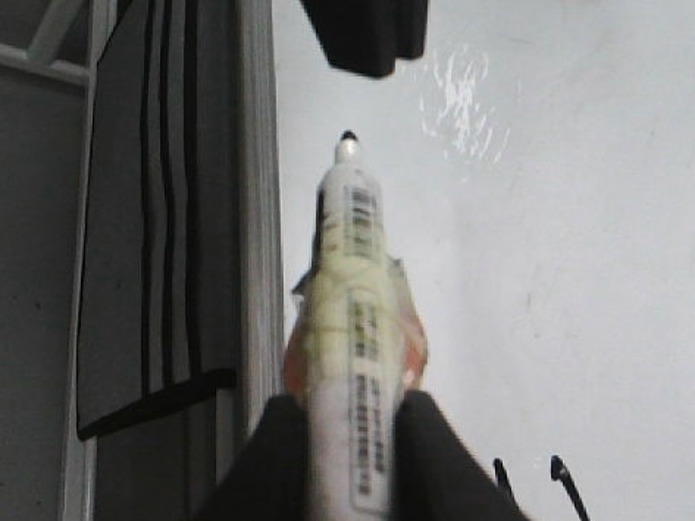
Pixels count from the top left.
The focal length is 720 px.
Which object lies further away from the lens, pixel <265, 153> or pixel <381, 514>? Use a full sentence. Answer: From the camera's viewpoint, the farther of pixel <265, 153> and pixel <381, 514> is pixel <265, 153>.
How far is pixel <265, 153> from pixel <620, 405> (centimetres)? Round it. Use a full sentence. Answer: The real-world distance between pixel <265, 153> and pixel <620, 405> is approximately 20 centimeters.
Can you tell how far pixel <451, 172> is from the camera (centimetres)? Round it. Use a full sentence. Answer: The depth at pixel <451, 172> is 33 centimeters.
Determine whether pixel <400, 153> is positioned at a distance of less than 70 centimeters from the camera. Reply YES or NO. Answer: YES
